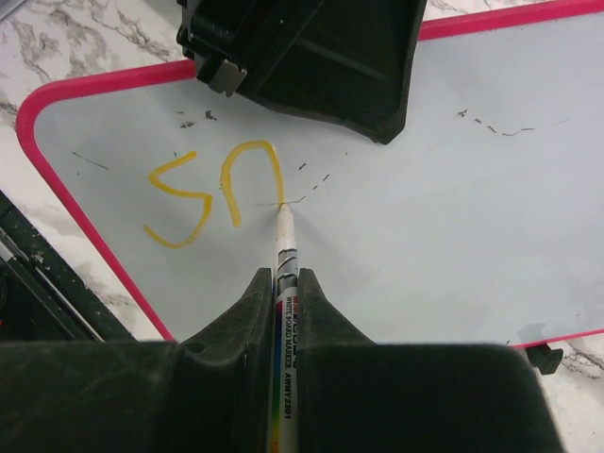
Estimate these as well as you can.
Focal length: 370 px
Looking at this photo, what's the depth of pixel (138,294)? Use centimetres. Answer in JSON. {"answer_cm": 21.5}
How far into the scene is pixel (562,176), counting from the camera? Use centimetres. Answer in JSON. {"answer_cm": 19.7}
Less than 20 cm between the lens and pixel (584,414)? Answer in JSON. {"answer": false}
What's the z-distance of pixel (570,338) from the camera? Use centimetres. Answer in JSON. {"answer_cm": 35.2}
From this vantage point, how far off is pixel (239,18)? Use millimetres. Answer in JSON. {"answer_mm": 88}
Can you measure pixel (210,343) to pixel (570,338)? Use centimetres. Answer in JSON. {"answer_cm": 39.8}
